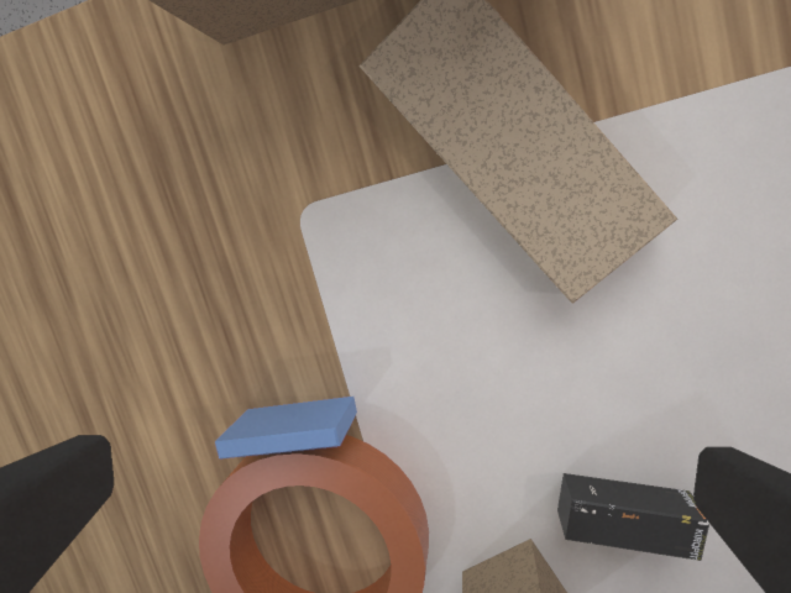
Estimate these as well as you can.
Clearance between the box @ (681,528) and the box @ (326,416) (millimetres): 98
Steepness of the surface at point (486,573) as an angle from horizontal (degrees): 90
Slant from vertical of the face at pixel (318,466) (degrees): 90
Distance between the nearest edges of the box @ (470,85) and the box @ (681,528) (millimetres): 83
